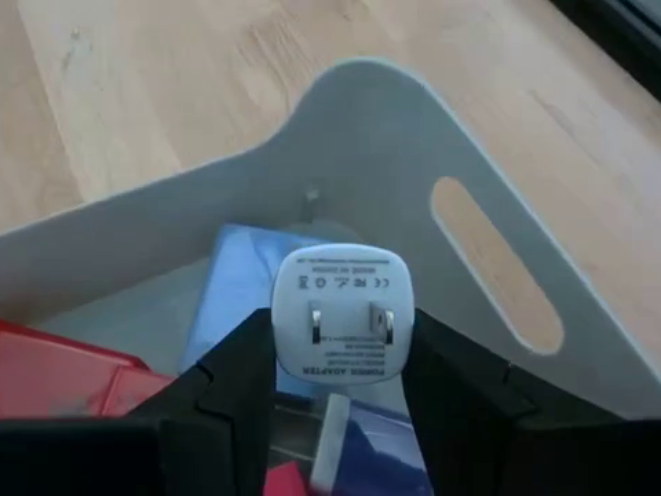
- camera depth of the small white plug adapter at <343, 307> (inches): 4
